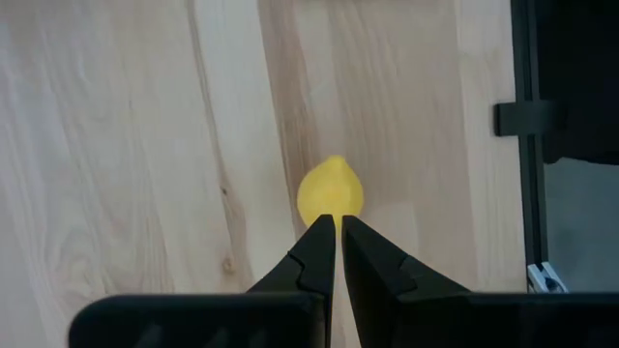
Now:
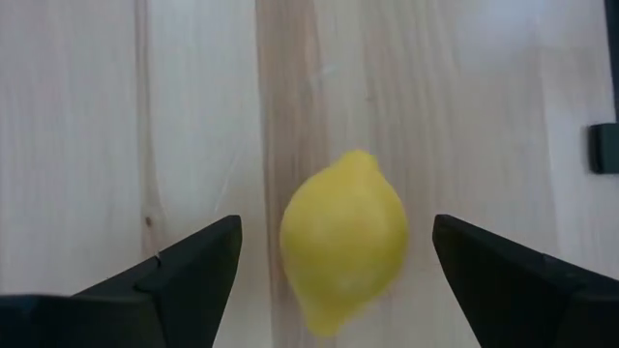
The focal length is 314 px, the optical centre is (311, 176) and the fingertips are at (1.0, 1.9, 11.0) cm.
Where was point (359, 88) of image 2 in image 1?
[335, 102]
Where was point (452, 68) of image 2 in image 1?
[396, 79]
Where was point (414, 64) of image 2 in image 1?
[370, 81]
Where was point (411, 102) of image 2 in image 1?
[369, 107]
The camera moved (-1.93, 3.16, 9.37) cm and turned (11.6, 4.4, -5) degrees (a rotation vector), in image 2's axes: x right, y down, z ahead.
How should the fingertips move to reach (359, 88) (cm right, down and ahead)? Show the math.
Match in image 1: (335, 102)
Lens distortion: small
Corrected for the turn = (335, 102) rotated by (-11.6, -4.4, 5) degrees = (314, 168)
Shift in y = 168 - 88 = 80 px
Pixels from centre = 168 - 176 = -8 px
Depth = (focal length * move down - pixels from centre * move ahead) / shift = (314 * 3.16 - (-8) * 9.37) / 80 = (992.24 - (-74.96)) / 80 = 1067.2 / 80 = 13.3 cm
Right of the camera = (x - centre x) * depth / focal length = (359 - 311) * 13.3 / 314 = 2.0 cm
Down from the camera = (y - centre y) * depth / focal length = (88 - 176) * 13.3 / 314 = -3.7 cm
From the fingertips = (right, down, depth) - fingertips = (2.0, -3.7, 13.3) - (1.0, 1.9, 11.0) = (1.0, -5.6, 2.3) cm
Would closing now pinch that exact spot? no
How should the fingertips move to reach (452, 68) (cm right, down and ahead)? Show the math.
Match in image 1: (396, 79)
Lens distortion: small
Corrected for the turn = (396, 79) rotated by (-11.6, -4.4, 5) degrees = (373, 153)
Shift in y = 153 - 68 = 85 px
Pixels from centre = 153 - 176 = -23 px
Depth = (focal length * move down - pixels from centre * move ahead) / shift = (314 * 3.16 - (-23) * 9.37) / 85 = (992.24 - (-215.51)) / 85 = 1207.75 / 85 = 14.2 cm
Right of the camera = (x - centre x) * depth / focal length = (452 - 311) * 14.2 / 314 = 6.4 cm
Down from the camera = (y - centre y) * depth / focal length = (68 - 176) * 14.2 / 314 = -4.9 cm
From the fingertips = (right, down, depth) - fingertips = (6.4, -4.9, 14.2) - (1.0, 1.9, 11.0) = (5.4, -6.8, 3.2) cm
Would closing now pinch that exact spot? no
